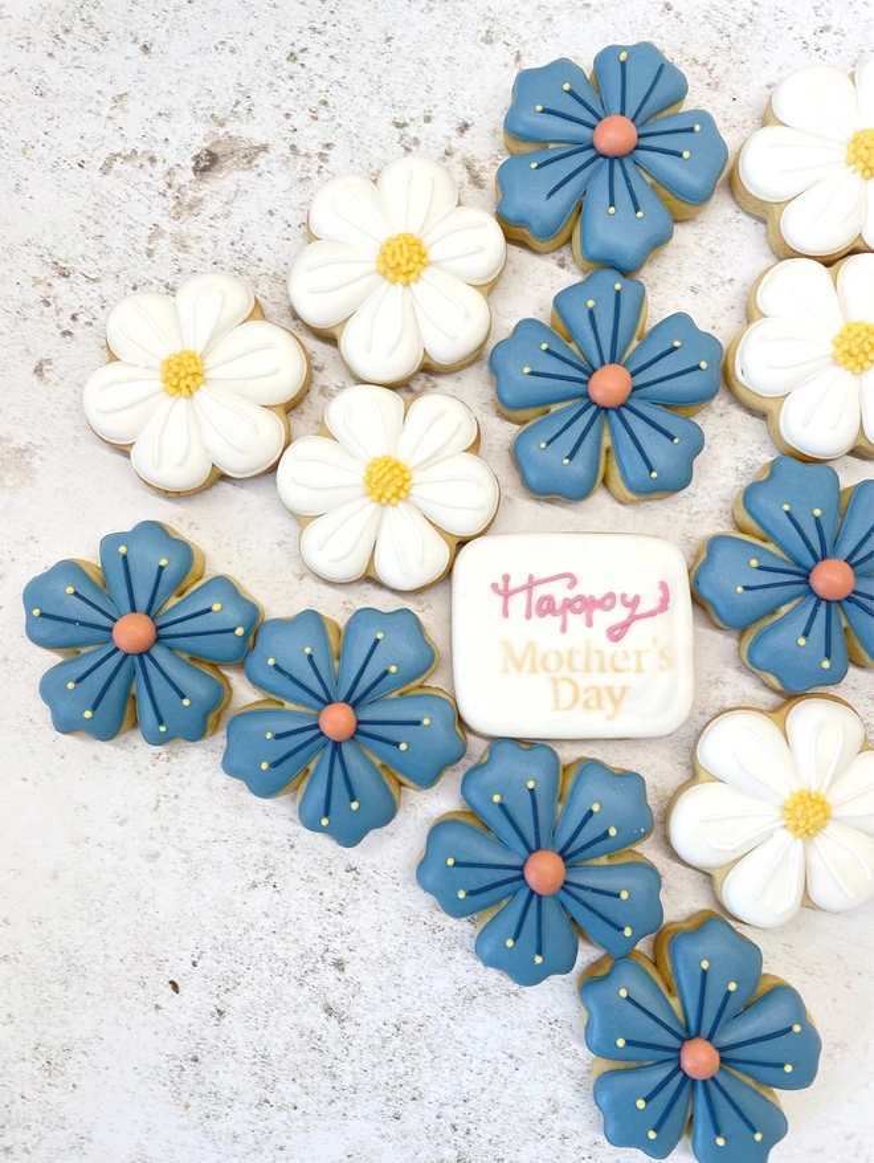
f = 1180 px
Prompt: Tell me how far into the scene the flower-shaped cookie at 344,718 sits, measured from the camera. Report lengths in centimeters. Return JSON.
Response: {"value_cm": 35.1}

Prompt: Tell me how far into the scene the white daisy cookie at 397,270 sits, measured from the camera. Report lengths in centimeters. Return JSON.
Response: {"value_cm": 36.2}

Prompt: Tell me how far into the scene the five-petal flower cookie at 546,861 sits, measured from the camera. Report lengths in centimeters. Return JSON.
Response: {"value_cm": 35.0}

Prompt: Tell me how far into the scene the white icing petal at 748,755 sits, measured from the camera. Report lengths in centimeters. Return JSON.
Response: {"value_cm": 35.7}

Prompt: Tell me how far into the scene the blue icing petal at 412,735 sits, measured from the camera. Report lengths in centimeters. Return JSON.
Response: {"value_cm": 35.4}

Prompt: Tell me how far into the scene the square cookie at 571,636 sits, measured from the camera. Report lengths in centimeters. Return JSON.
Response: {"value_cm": 35.9}

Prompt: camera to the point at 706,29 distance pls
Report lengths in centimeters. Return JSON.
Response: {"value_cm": 38.9}

